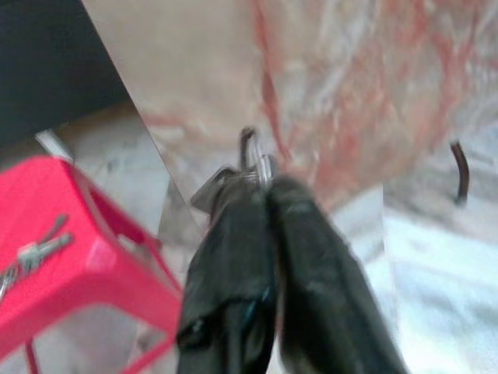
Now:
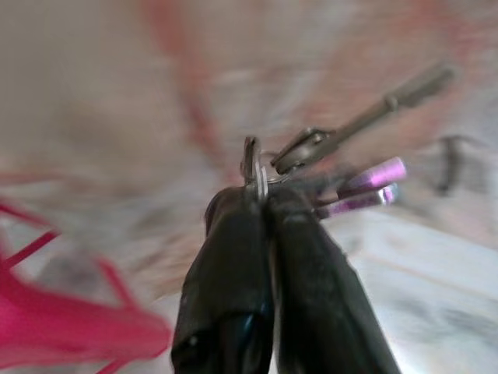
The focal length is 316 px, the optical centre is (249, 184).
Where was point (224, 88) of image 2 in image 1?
[288, 74]
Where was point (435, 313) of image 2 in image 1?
[462, 308]
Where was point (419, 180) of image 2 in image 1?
[433, 191]
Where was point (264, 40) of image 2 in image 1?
[313, 43]
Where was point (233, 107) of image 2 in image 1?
[292, 88]
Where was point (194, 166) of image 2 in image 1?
[263, 133]
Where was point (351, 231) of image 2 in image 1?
[375, 237]
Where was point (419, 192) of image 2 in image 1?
[434, 202]
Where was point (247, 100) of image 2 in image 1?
[300, 84]
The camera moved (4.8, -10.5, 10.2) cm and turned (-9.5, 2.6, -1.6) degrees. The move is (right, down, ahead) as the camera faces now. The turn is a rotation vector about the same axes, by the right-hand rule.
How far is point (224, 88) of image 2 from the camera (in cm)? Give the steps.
Same point in image 1: (288, 74)
Lens distortion: small
Corrected for the turn = (288, 74) rotated by (9.5, -2.6, 1.6) degrees = (280, 13)
Shift in y = 13 - 88 = -75 px
Pixels from centre = 13 - 184 = -171 px
Depth = (focal length × move down - pixels from centre × move ahead) / shift = (316 × (-10.5) - (-171) × 10.2) / (-75) = (-3318 - (-1744.2)) / (-75) = -1573.8 / (-75) = 21.0 cm
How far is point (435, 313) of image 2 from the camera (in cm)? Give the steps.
Same point in image 1: (462, 308)
Lens distortion: small
Corrected for the turn = (462, 308) rotated by (9.5, -2.6, 1.6) degrees = (429, 253)
Shift in y = 253 - 313 = -60 px
Pixels from centre = 253 - 184 = 69 px
Depth = (focal length × move down - pixels from centre × move ahead) / shift = (316 × (-10.5) - 69 × 10.2) / (-60) = (-3318 - 703.8) / (-60) = -4021.8 / (-60) = 67.0 cm
